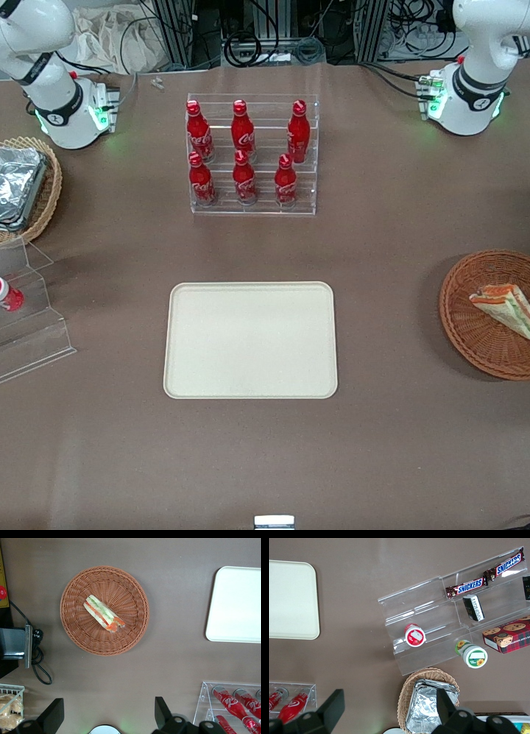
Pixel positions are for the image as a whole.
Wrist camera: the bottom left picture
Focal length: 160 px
the basket near (77, 636) width across: 11.4 inches
deeper of the sandwich near (103, 613) and the basket near (77, 636): the basket
depth of the tray near (236, 603): 22.7 inches
range the basket near (77, 636) to the tray near (236, 603): 23.1 inches
